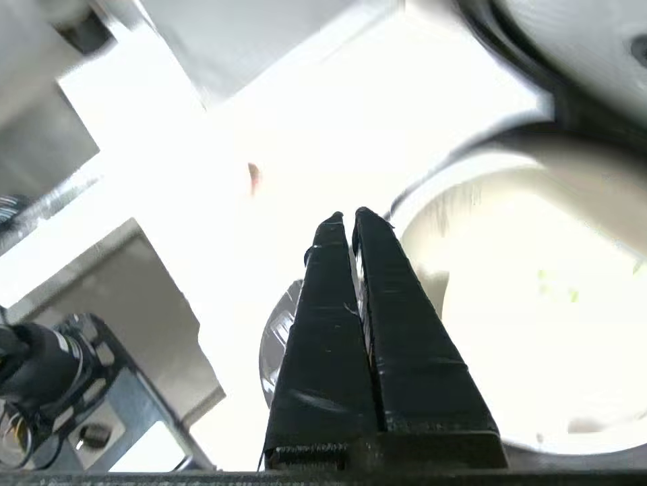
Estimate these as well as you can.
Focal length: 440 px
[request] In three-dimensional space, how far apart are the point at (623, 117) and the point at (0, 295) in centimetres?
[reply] 82.3 cm
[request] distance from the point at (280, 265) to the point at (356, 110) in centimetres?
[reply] 26.5 cm
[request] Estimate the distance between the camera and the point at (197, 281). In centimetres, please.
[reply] 58.4 cm
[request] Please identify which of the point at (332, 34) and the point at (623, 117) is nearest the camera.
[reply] the point at (623, 117)
